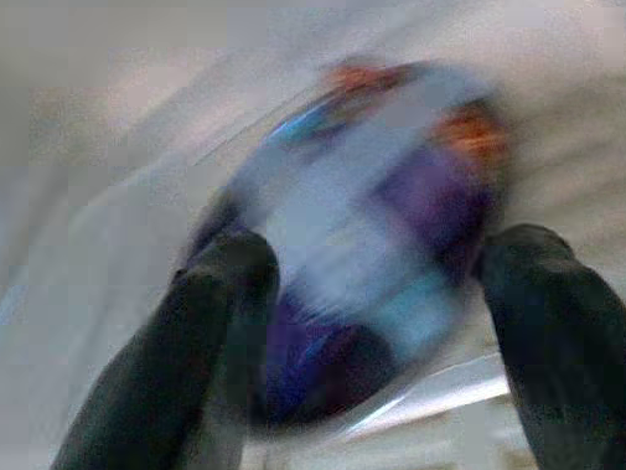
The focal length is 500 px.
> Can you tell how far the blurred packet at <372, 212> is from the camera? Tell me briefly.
0.16 m, roughly.
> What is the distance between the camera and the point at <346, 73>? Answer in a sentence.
I'd say 0.21 m.
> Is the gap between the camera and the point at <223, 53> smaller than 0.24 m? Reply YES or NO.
NO
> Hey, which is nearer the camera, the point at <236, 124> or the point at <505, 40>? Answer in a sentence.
I'd say the point at <505, 40>.
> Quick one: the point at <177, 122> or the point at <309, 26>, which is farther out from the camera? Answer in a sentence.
The point at <177, 122> is further away.
